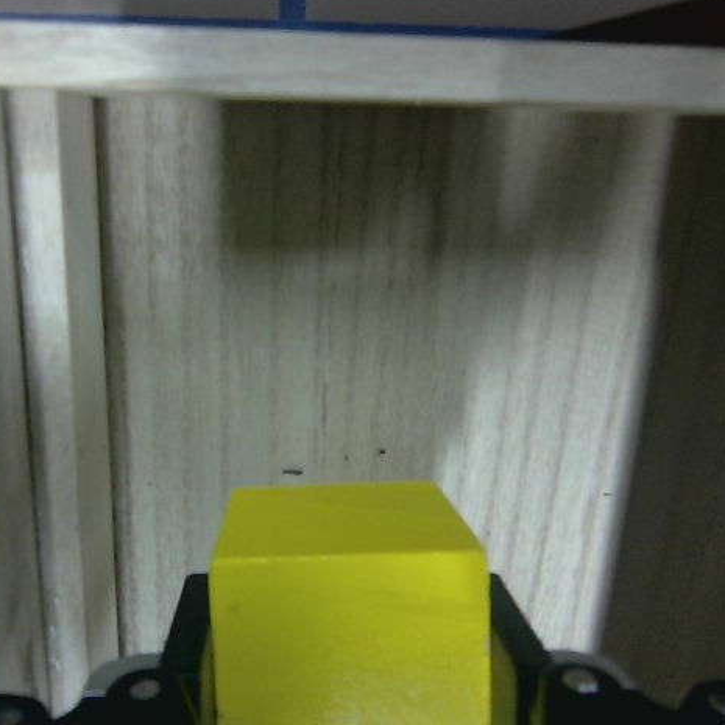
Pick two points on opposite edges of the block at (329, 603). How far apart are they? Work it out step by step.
Real size: about 5.1 cm
Endpoints: (209, 603), (490, 603)
Size in pixels = 490 - 209 = 281 px
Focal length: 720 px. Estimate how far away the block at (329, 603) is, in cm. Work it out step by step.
Depth = focal length * real size / size in pixels = 720 * 5.1 / 281 = 13.1 cm
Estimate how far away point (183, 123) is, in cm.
16.5
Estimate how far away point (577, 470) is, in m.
0.20
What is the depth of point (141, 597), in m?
0.20
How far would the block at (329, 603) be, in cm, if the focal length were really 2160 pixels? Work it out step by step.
Depth = focal length * real size / size in pixels = 2160 * 5.1 / 281 = 39.2 cm
